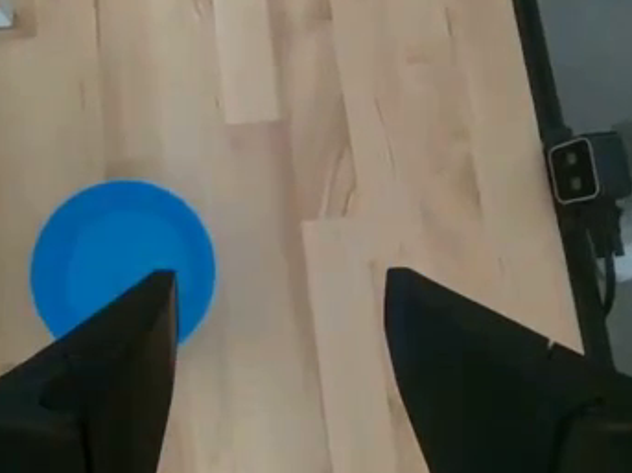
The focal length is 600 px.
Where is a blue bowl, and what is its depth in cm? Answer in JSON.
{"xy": [126, 230], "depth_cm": 43.4}
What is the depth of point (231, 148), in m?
0.454
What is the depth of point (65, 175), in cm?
44.5
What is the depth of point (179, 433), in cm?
41.6
